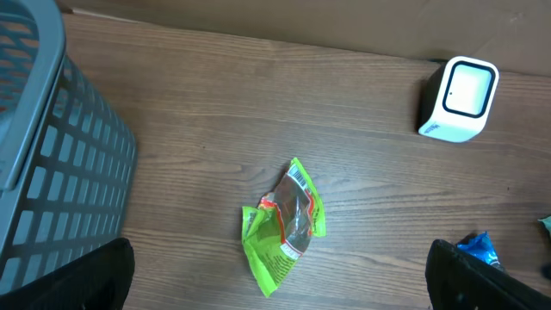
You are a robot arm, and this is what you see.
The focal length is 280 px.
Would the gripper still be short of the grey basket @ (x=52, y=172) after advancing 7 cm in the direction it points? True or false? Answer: True.
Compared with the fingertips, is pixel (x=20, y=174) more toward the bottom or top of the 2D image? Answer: Pixel (x=20, y=174) is closer to the top edge than the fingertips.
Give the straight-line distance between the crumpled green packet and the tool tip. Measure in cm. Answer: From the end effector fingertips to the crumpled green packet it is 31.6 cm.
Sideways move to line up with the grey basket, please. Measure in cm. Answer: Lining my fingers up with the grey basket takes a sideways move of 20.7 cm to the left.
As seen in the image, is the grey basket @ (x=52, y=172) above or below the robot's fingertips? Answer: The grey basket @ (x=52, y=172) appears above the robot's fingertips in the image.
